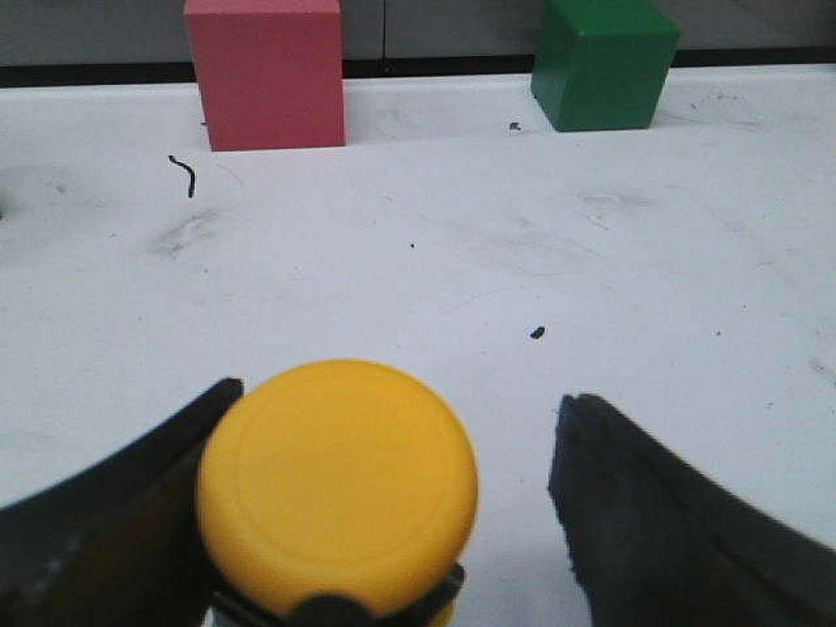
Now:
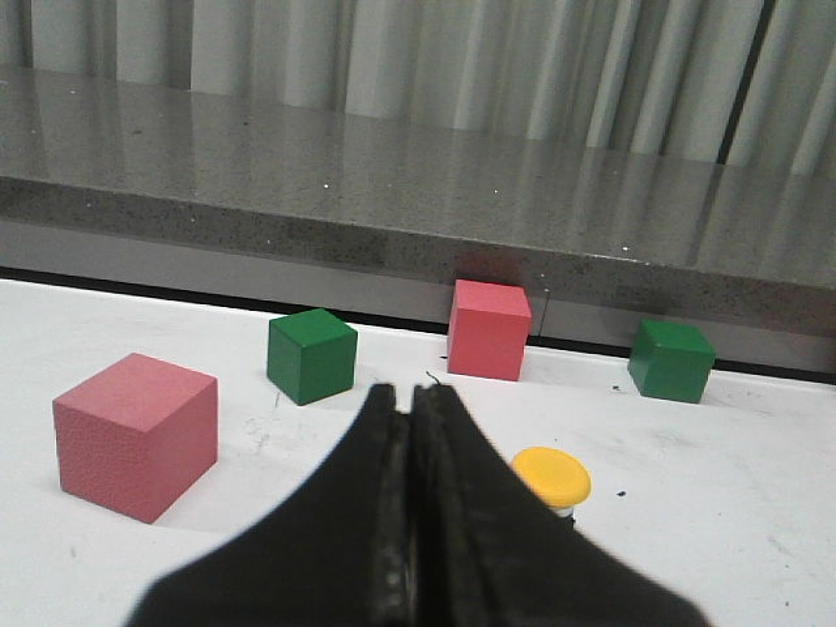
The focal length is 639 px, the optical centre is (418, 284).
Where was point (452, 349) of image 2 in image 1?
[208, 105]
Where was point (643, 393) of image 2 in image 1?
[559, 128]
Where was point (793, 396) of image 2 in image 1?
[784, 90]
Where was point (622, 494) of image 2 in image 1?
[539, 333]
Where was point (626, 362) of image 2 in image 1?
[528, 79]
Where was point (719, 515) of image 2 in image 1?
[716, 334]
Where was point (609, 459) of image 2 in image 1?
[511, 263]
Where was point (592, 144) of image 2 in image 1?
out of view
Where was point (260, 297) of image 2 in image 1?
out of view
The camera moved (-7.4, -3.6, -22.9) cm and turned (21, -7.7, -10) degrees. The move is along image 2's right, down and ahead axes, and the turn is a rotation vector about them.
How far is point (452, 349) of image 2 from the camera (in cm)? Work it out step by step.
In image 1: (208, 105)
Lens distortion: small
With the camera's turn undone = (208, 105) rotated by (-21, 7.7, 10) degrees = (318, 321)
Shift in x = 318 - 452 = -134 px
Pixels from centre = 318 - 418 = -100 px
Depth = (focal length * move right - pixels from centre * move ahead) / shift = (639 * (-7.4) - (-100) * (-22.9)) / (-134) = (-4728.6 - 2290) / (-134) = -7018.6 / (-134) = 52.4 cm
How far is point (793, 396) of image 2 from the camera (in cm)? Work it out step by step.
In image 1: (784, 90)
Lens distortion: small
With the camera's turn undone = (784, 90) rotated by (-21, 7.7, 10) degrees = (907, 401)
Shift in x = 907 - 793 = 114 px
Pixels from centre = 907 - 418 = 489 px
Depth = (focal length * move right - pixels from centre * move ahead) / shift = (639 * (-7.4) - 489 * (-22.9)) / 114 = (-4728.6 - (-11198.1)) / 114 = 6469.5 / 114 = 56.8 cm
